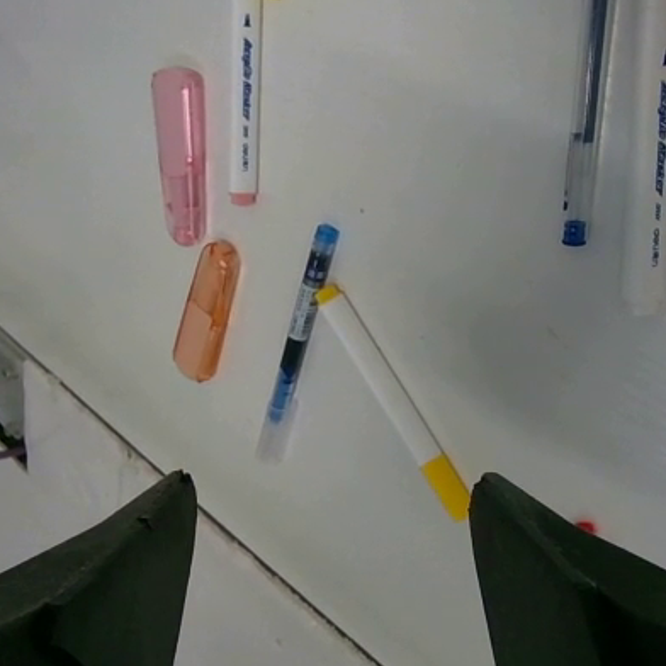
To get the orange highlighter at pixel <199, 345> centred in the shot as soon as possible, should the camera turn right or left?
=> left
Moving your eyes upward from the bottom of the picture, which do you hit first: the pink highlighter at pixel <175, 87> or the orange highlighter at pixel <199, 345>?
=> the orange highlighter
